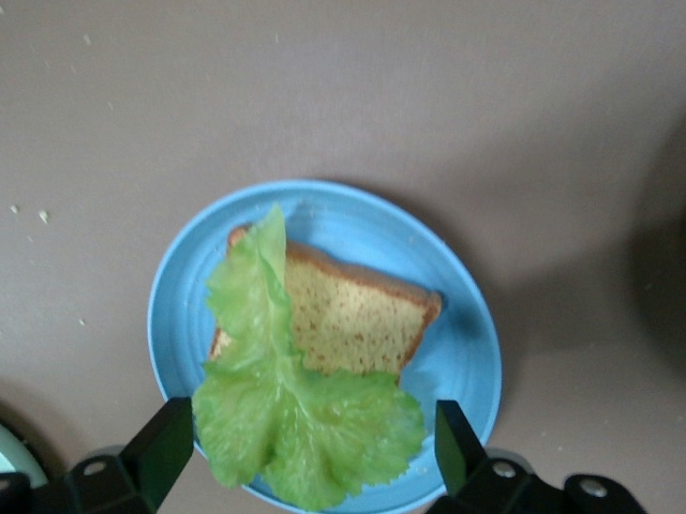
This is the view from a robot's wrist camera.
Input: my fingertips and the lettuce at (289,413), less than 1 inch apart?
Output: no
